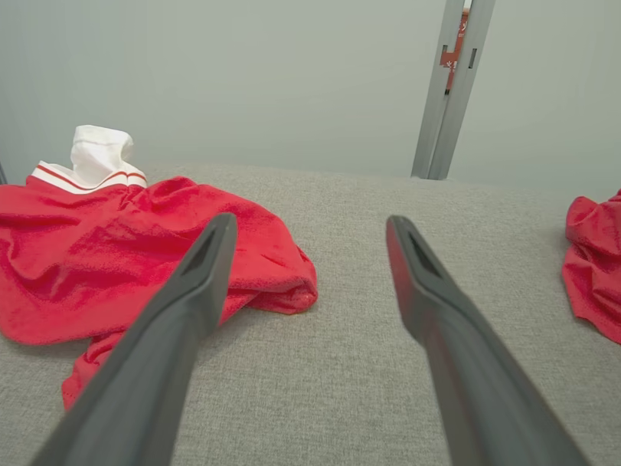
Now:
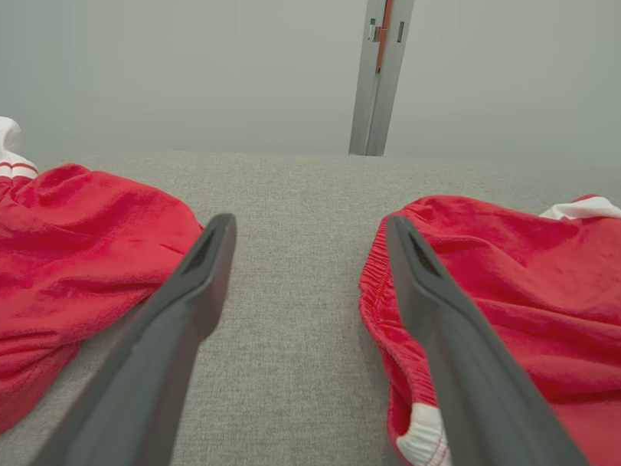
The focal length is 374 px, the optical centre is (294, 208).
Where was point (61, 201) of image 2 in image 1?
[171, 209]
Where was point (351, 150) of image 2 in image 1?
[413, 173]
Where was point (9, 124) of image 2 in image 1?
[125, 138]
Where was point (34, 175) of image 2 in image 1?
[144, 184]
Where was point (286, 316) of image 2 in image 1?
[373, 332]
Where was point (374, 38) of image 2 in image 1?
[444, 64]
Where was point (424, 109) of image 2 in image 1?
[492, 134]
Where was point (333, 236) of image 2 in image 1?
hidden
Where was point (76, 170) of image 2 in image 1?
[184, 182]
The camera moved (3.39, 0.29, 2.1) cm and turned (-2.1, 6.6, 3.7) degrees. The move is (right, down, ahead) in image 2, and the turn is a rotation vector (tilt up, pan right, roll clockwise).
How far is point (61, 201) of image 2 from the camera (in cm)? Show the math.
Match in image 1: (171, 209)
Lens distortion: small
Corrected for the turn = (171, 209) rotated by (2.1, -6.6, -3.7) degrees = (121, 205)
Parallax in x = 121 - 61 = 60 px
Pixels from centre = 121 - 294 = -173 px
Depth = (focal length * move right - pixels from centre * move ahead) / parallax = (374 * 3.39 - (-173) * 2.1) / 60 = (1267.86 - (-363.3)) / 60 = 1631.16 / 60 = 27.2 cm
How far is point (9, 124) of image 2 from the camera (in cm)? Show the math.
Match in image 1: (125, 138)
Lens distortion: too large to triangulate
Estimated depth: about 29.9 cm
